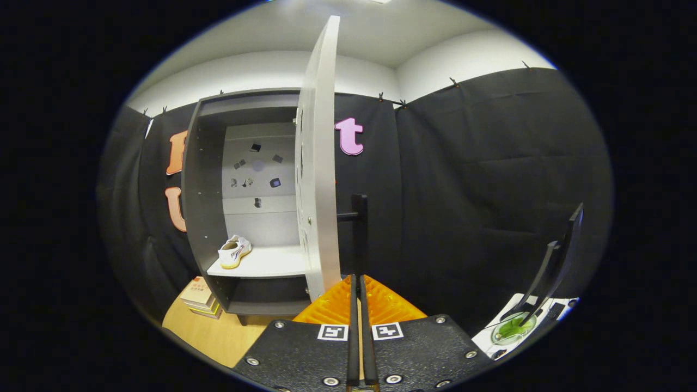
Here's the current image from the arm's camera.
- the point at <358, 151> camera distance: 43.0 inches
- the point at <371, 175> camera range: 44.3 inches
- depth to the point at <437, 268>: 37.1 inches
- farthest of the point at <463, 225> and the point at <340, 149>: the point at <340, 149>
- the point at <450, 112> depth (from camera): 32.0 inches
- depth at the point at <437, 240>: 38.1 inches
